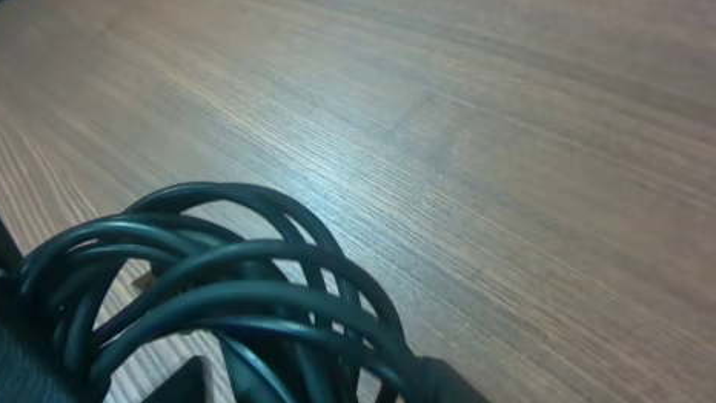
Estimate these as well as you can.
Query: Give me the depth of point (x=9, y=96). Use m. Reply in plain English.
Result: The distance from the camera to point (x=9, y=96) is 0.496 m.
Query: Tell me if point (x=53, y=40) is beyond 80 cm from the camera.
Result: No
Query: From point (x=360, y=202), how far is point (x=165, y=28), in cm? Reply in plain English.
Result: A straight line from point (x=360, y=202) to point (x=165, y=28) would be 30.2 cm long.
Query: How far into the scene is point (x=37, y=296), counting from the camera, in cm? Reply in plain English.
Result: Relative to the camera, point (x=37, y=296) sits at a depth of 9.7 cm.
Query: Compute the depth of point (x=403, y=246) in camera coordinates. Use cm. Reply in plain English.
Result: The range from the camera to point (x=403, y=246) is 30.0 cm.
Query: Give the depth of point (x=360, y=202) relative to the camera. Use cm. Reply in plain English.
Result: The depth of point (x=360, y=202) is 32.3 cm.
